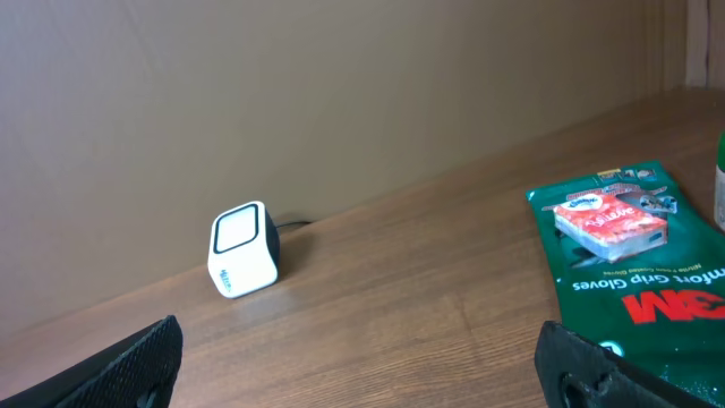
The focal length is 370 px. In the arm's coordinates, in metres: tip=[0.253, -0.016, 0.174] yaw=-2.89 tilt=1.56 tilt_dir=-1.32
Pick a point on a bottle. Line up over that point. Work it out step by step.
Bottle: pixel (721, 154)
Spot straight below the gripper: below the picture
Error right in the picture ≈ 0.268 m
Error up in the picture ≈ 0.215 m
Picture right, in the arm's axes = (cos(yaw), sin(yaw)) = (cos(-2.89), sin(-2.89)) = (-0.969, -0.249)
Picture up, in the arm's axes = (-sin(yaw), cos(yaw)) = (0.249, -0.969)
Move = error right × picture right + error up × picture up = 0.268 × (-0.969, -0.249) + 0.215 × (0.249, -0.969) = (-0.206, -0.275) m
Target = tip + move = (0.253, -0.016) + (-0.206, -0.275) = (0.047, -0.291) m
Length of the move = √((-0.206)² + (-0.275)²) = 0.344 m
Lined up to begin with (within 0.02 m)? 0.344 ≥ 0.02, so no
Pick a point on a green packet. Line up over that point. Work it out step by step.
Green packet: pixel (636, 251)
Spot straight below the gripper: below the picture
Error right in the picture ≈ 0.187 m
Error up in the picture ≈ 0.194 m
Picture right, in the arm's axes = (cos(yaw), sin(yaw)) = (cos(-2.89), sin(-2.89)) = (-0.969, -0.249)
Picture up, in the arm's axes = (-sin(yaw), cos(yaw)) = (0.249, -0.969)
Move = error right × picture right + error up × picture up = 0.187 × (-0.969, -0.249) + 0.194 × (0.249, -0.969) = (-0.133, -0.235) m
Target = tip + move = (0.253, -0.016) + (-0.133, -0.235) = (0.120, -0.251) m
Length of the move = √((-0.133)² + (-0.235)²) = 0.270 m
Lined up to begin with (within 0.02 m)? 0.270 ≥ 0.02, so no
